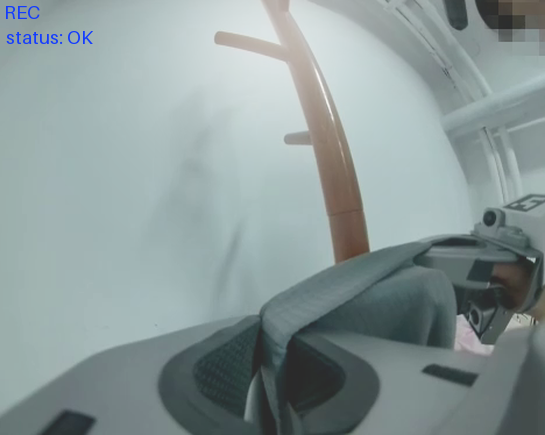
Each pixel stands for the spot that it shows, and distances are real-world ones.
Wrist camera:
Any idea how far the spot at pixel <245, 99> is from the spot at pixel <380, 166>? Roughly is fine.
Taking depth into account, the spot at pixel <245, 99> and the spot at pixel <380, 166> are 447 millimetres apart.
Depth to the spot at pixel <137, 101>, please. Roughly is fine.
Judging by eye, the spot at pixel <137, 101> is 269 millimetres from the camera.
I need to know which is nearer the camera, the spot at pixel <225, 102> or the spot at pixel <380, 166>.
Of the two, the spot at pixel <225, 102> and the spot at pixel <380, 166>, the one nearest the camera is the spot at pixel <225, 102>.
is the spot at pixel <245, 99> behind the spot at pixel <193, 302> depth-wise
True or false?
True
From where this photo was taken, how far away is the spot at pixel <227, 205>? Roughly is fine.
The z-distance from the camera to the spot at pixel <227, 205> is 320 millimetres.
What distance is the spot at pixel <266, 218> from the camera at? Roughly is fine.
The depth at the spot at pixel <266, 218> is 347 millimetres.
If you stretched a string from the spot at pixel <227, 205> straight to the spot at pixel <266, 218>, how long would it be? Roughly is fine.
The spot at pixel <266, 218> lies at a distance from the spot at pixel <227, 205> of about 79 millimetres.
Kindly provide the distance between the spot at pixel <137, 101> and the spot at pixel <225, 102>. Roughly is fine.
Measured in 3D, the distance from the spot at pixel <137, 101> to the spot at pixel <225, 102> is 185 millimetres.
